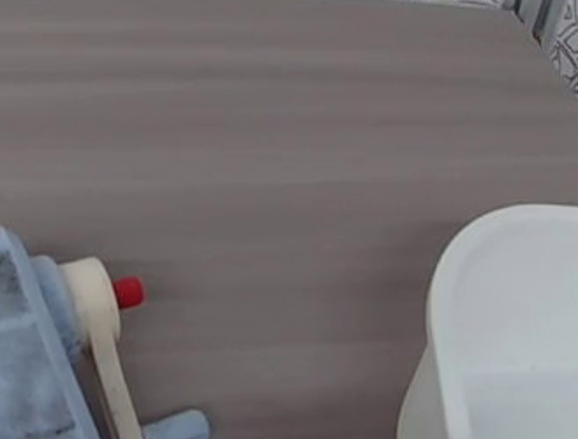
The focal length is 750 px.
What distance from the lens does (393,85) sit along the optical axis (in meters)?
0.351

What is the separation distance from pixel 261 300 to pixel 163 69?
136 millimetres

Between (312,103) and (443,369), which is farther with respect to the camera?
(312,103)

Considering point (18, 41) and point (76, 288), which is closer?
point (76, 288)

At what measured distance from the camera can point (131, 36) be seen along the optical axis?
348mm

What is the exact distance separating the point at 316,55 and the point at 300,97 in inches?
1.53

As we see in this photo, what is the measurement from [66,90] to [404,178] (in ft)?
0.489

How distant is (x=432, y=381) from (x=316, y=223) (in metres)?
0.115

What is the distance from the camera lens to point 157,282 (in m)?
0.244

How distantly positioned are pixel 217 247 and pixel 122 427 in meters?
0.084

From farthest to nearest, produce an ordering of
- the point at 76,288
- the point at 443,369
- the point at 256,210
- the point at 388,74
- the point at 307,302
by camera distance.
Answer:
the point at 388,74, the point at 256,210, the point at 307,302, the point at 76,288, the point at 443,369

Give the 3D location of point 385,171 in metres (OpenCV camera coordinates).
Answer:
(0.040, -0.019, 0.303)

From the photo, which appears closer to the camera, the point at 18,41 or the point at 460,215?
the point at 460,215

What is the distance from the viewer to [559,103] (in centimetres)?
36.8

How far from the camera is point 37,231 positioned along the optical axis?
0.819 ft

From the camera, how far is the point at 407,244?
276 mm

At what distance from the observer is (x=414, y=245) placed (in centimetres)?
27.5

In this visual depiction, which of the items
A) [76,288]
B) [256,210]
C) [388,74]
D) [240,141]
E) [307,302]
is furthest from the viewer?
[388,74]

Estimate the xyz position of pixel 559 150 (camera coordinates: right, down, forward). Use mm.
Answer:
(132, -31, 336)

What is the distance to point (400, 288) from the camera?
0.259m

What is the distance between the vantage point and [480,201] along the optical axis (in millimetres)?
299

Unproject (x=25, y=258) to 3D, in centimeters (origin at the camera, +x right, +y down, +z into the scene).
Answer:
(-6.3, 1.0, 17.2)

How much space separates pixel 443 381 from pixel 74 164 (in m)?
0.175
